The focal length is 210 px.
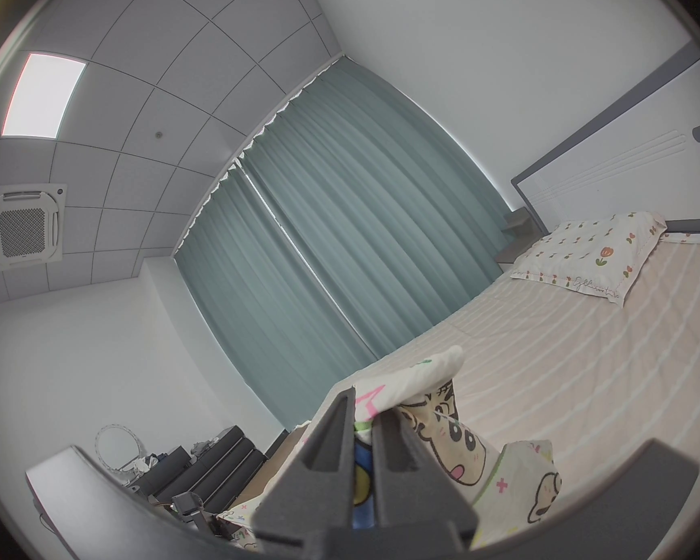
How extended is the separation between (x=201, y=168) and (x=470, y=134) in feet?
8.268

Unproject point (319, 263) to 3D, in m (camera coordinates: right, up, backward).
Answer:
(-0.267, 0.150, -1.844)

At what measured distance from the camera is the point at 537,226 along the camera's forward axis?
107.7 cm

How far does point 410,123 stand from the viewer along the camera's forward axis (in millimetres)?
1472

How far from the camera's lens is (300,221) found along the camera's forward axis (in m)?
1.848

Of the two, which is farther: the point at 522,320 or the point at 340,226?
the point at 340,226

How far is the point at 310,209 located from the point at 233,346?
186.4 cm

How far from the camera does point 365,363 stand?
1834mm

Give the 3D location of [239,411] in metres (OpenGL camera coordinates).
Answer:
(-1.304, -1.519, -2.018)

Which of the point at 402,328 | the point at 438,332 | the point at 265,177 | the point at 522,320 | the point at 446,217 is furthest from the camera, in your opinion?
the point at 265,177

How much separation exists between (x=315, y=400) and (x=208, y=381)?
4.094 feet

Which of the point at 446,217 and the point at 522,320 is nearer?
the point at 522,320

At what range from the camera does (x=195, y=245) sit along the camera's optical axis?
233.3 centimetres

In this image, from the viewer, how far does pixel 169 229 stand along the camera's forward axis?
6.924 ft

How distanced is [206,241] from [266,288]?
3.547 ft

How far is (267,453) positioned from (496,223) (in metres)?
3.300

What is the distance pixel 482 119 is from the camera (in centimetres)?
92.2

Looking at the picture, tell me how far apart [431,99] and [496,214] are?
103.0cm

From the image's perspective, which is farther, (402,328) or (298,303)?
(298,303)

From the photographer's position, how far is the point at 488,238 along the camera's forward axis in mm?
1467

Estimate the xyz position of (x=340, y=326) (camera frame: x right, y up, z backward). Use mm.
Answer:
(-83, -422, -1859)

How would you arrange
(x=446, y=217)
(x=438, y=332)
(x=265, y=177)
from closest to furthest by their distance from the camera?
(x=438, y=332), (x=446, y=217), (x=265, y=177)

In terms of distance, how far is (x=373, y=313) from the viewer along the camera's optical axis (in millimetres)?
1763
